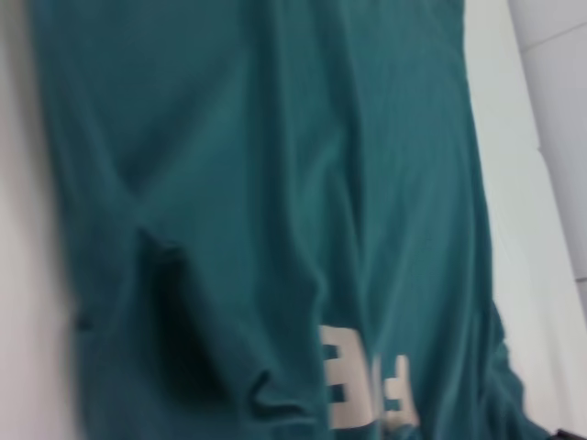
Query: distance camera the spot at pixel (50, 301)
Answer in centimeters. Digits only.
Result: 19.7
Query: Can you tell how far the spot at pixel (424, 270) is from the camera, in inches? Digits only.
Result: 16.7
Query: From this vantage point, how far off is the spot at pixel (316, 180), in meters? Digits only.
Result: 0.344
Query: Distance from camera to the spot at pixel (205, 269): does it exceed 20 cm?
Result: yep
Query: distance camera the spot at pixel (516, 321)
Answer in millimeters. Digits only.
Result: 567
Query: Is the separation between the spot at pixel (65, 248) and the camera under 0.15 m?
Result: nope
